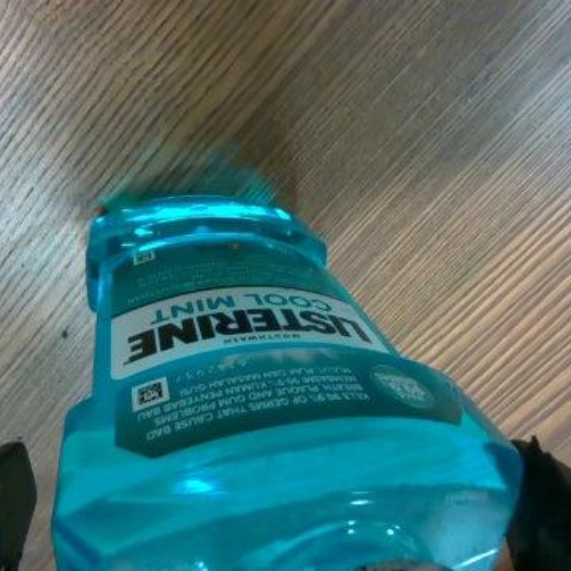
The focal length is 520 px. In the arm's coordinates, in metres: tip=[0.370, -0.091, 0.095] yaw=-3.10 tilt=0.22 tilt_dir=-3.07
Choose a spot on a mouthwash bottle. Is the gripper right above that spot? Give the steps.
Mouthwash bottle: pixel (275, 449)
Spot straight below the gripper: (199, 252)
Error right in the picture ≈ -0.003 m
Error up in the picture ≈ 0.022 m (as if seen from straight overhead; perspective puts the point's pixel below the landing spot)
Picture right, in the arm's axes = (cos(yaw), sin(yaw)) = (cos(-3.10), sin(-3.10)) = (-0.999, -0.042)
Picture up, in the arm's axes = (-sin(yaw), cos(yaw)) = (0.042, -0.999)
Move = error right · picture right + error up · picture up = -0.003 · (-0.999, -0.042) + 0.022 · (0.042, -0.999) = (0.004, -0.022) m
New position = tip + move = (0.370, -0.091) + (0.004, -0.022) = (0.374, -0.113) m
Length of the move = √(0.004² + (-0.022)²) = 0.022 m
Lined up (within 0.02 m)? 0.022 ≥ 0.02, so no
